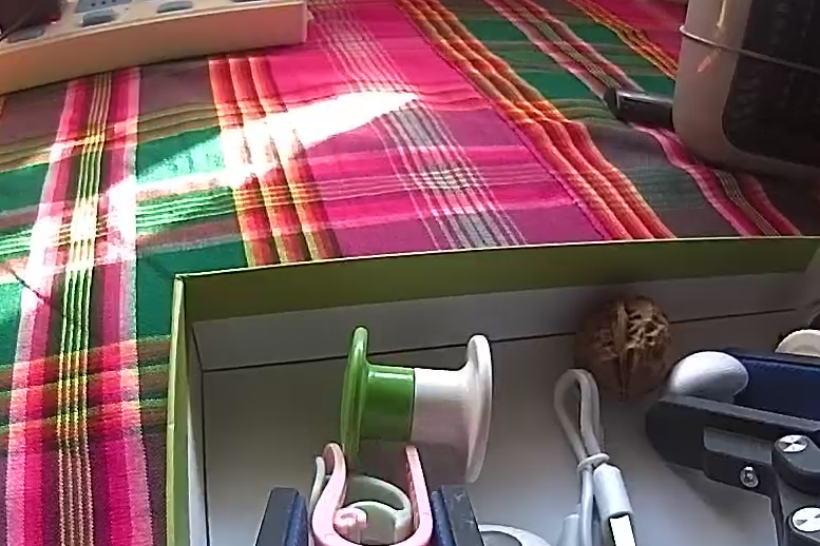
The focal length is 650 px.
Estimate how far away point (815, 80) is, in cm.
22.0
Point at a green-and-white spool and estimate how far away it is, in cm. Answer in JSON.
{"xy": [428, 407], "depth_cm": 13.7}
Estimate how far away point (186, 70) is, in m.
0.299
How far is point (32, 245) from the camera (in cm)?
20.8
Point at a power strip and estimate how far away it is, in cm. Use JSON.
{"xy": [112, 33], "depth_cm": 29.1}
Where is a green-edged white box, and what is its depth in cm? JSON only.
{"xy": [471, 259], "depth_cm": 16.0}
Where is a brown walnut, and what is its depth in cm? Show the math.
Location: (624, 349)
Edges: (622, 295), (622, 400)
Size in pixels = 400 - 295 = 105 px
True size ≈ 2.8 cm
Distance = focal length · true size / size in pixels = 650 · 2.8 / 105 = 17.3 cm
